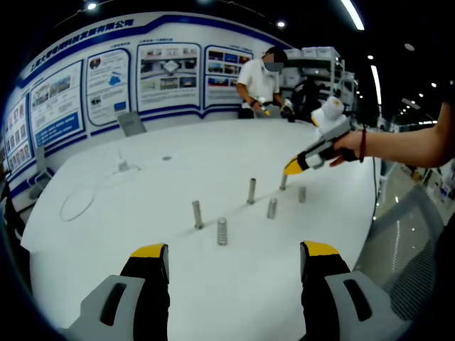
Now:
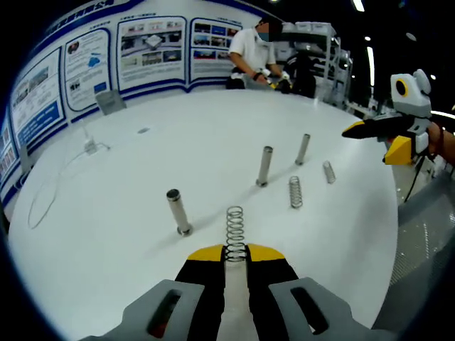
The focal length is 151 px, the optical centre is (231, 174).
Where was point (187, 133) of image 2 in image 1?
[202, 163]
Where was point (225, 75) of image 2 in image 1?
[237, 102]
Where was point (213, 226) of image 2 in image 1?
[216, 225]
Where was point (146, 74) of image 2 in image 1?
[163, 98]
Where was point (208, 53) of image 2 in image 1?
[221, 81]
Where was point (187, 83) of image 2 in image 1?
[201, 109]
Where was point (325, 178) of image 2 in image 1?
[298, 199]
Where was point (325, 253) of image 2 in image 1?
[286, 247]
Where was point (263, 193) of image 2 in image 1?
[250, 208]
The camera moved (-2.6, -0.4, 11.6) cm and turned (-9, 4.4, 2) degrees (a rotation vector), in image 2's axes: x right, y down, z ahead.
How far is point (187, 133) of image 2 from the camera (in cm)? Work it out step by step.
In image 1: (202, 163)
Lens distortion: small
Without the rotation = (202, 163) rotated by (9, -4.4, -2) degrees = (188, 140)
Shift in y = 140 - 133 = 7 px, too small to triangulate
Estimated depth ≈ 35.1 cm
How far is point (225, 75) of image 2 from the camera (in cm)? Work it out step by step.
In image 1: (237, 102)
Lens distortion: too large to triangulate
Estimated depth ≈ 217.1 cm
